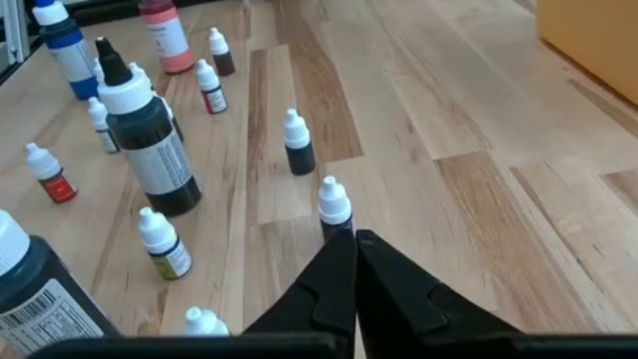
From the middle of the image, which direction, right or left, should a sideways sweep go so that it reaches the border having never met the small white-capped bottle at pixel (203, 324)? Answer: Right
Reading the photo as a north-up map, which of the tiny white-capped bottle at pixel (160, 239) or the small white-capped bottle at pixel (203, 324) would you reach first when walking in from its southern edge? Answer: The small white-capped bottle
